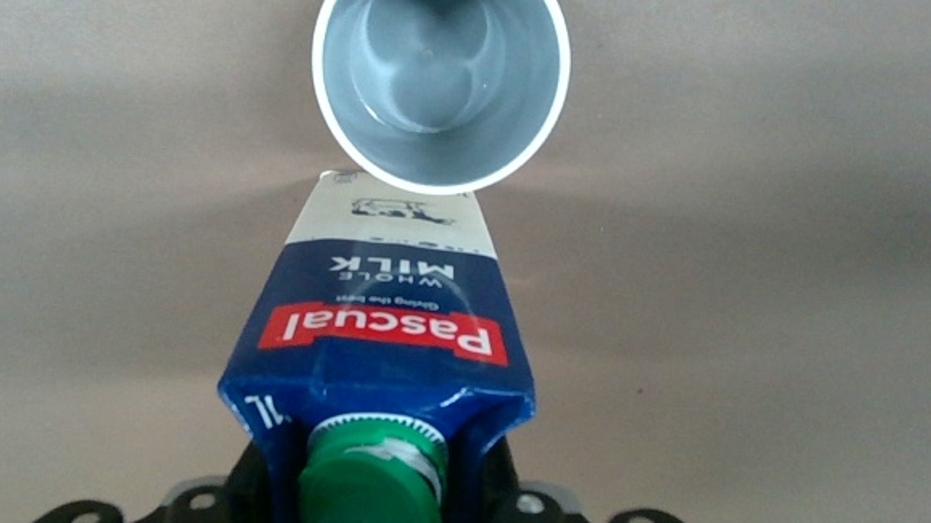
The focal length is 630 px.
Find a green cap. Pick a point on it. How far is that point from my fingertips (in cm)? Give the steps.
Where the fingertips would meet: at (382, 472), depth ≈ 16.4 cm
Green cap: at (372, 483), depth ≈ 11.5 cm
Ahead = object depth − fingertip depth = 11.5 − 16.4 = -4.9 cm
Right of the fingertips ≈ 0.1 cm
Down from the fingertips ≈ -1.7 cm
Straight-line distance = √(ahead² + right² + down²) = √((-4.9)² + 0.1² + (-1.7)²) = 5.2 cm
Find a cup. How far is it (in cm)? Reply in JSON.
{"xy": [442, 44], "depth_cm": 28.1}
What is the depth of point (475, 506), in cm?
12.9
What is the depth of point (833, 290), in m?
0.33
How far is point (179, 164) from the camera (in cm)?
29.8
